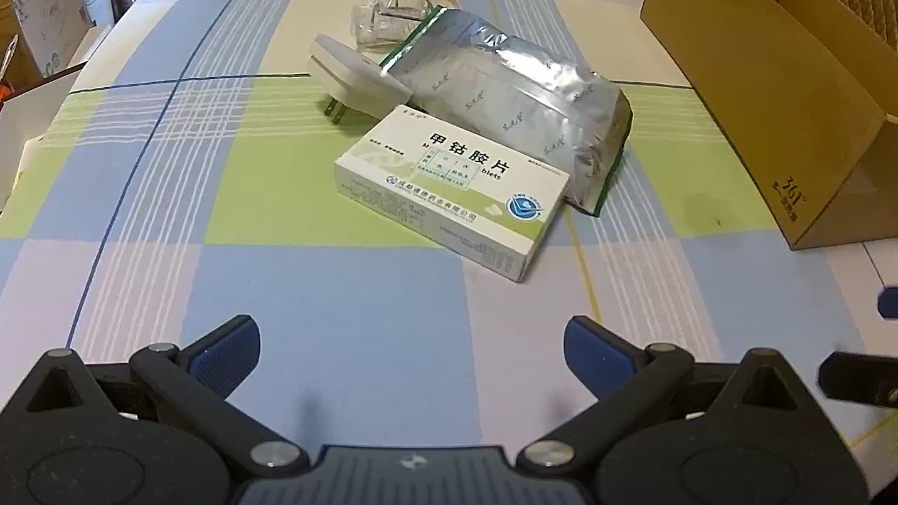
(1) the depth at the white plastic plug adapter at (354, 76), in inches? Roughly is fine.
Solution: 11
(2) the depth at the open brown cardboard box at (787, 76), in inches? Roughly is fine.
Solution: 10
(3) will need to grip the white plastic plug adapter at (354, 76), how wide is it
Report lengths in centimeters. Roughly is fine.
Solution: 3
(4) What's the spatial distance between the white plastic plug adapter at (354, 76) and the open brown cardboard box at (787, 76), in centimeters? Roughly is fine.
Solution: 31
